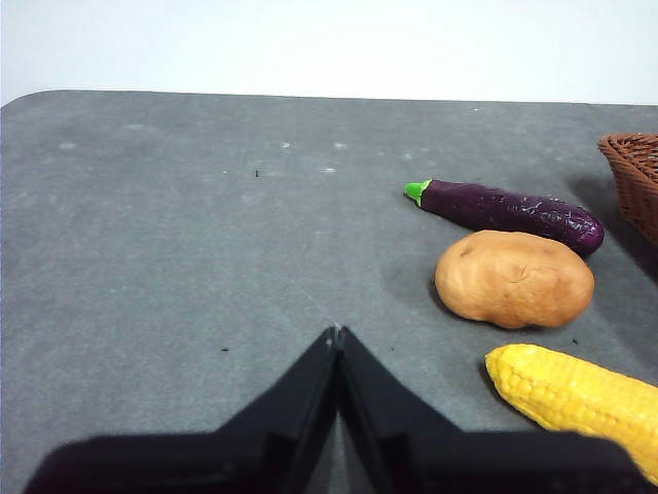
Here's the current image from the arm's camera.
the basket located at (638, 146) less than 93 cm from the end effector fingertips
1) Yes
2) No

1

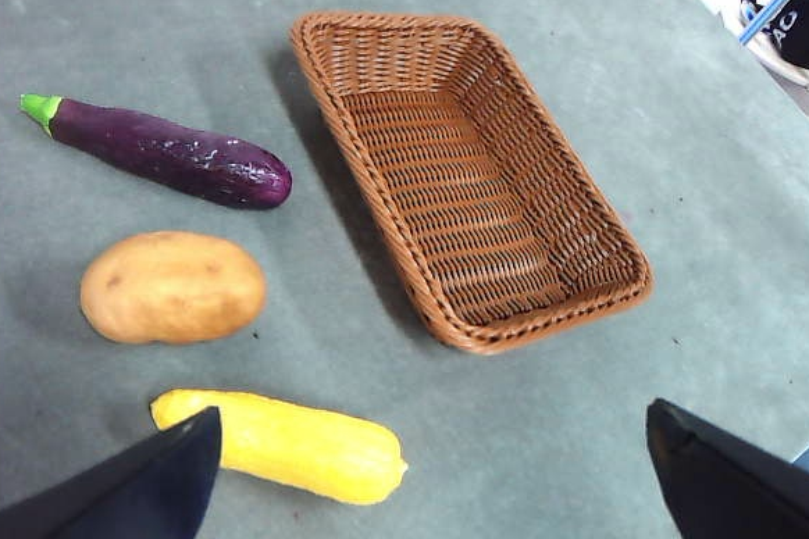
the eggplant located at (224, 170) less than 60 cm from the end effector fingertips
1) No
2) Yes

2

